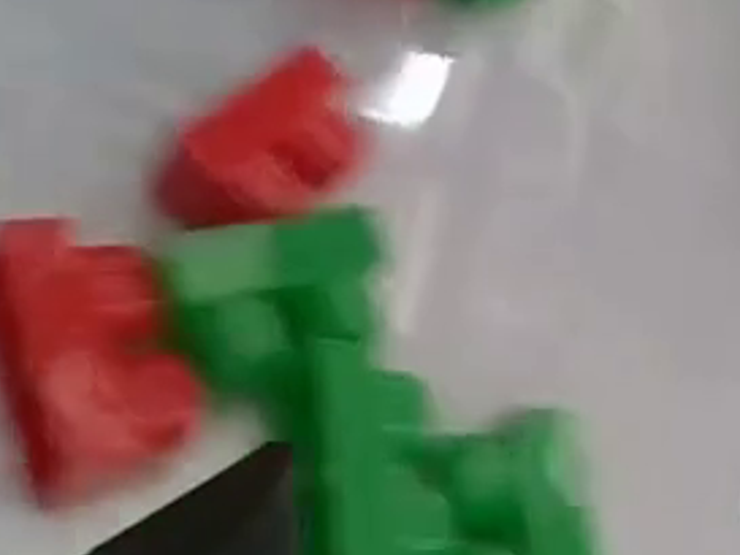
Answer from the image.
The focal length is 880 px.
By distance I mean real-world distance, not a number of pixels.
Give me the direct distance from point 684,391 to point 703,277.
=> Approx. 59 millimetres
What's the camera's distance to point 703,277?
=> Approx. 353 millimetres
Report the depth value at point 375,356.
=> Approx. 233 millimetres
